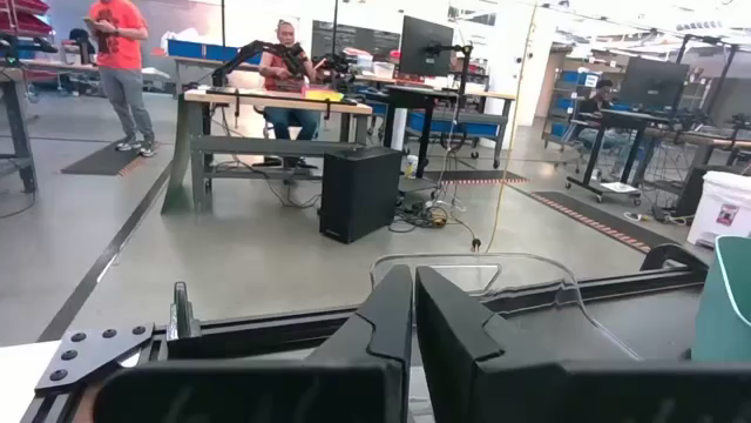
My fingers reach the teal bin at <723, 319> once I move 26.2 cm right, 12.3 cm down and 15.6 cm forward.
